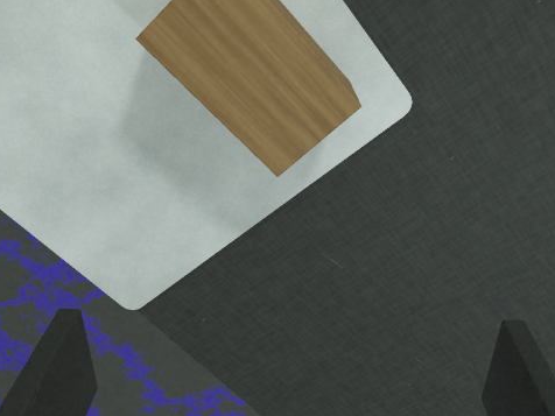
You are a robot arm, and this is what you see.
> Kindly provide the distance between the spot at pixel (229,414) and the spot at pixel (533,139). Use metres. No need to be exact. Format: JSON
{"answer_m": 1.23}
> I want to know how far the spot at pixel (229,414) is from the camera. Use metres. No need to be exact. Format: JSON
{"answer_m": 1.36}
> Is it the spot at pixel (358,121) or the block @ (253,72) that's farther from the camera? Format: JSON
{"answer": "spot at pixel (358,121)"}
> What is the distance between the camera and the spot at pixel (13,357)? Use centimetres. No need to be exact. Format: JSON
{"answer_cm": 126}
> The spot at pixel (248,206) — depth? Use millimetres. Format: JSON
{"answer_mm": 326}
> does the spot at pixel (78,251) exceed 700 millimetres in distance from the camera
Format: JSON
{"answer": false}
